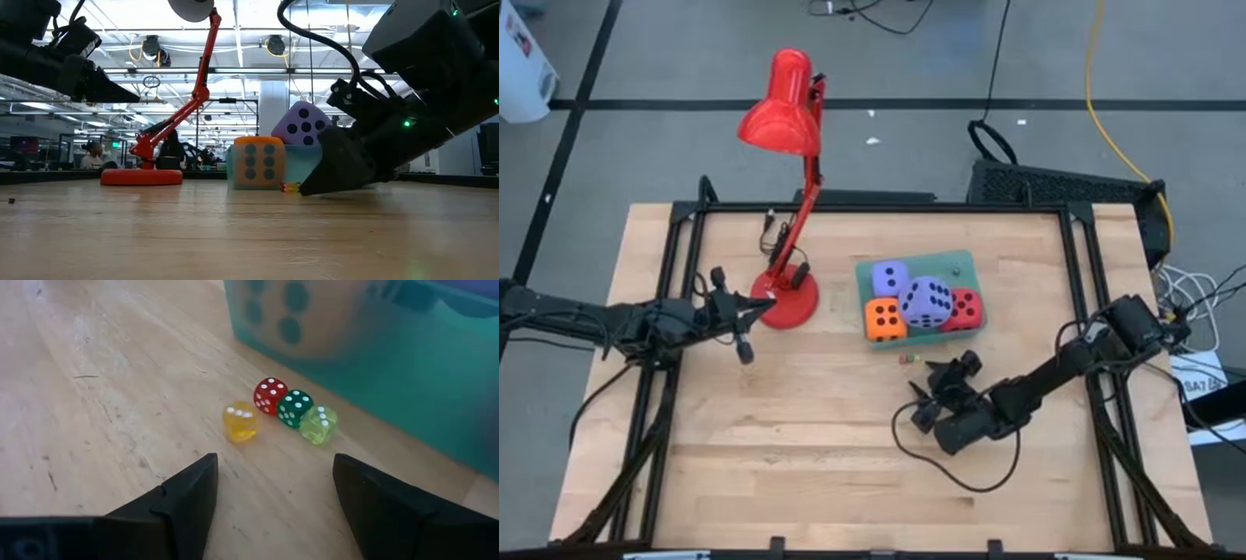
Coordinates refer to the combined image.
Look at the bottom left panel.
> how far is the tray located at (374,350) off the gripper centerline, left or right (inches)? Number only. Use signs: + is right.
+1.7
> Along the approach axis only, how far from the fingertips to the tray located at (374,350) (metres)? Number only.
0.021
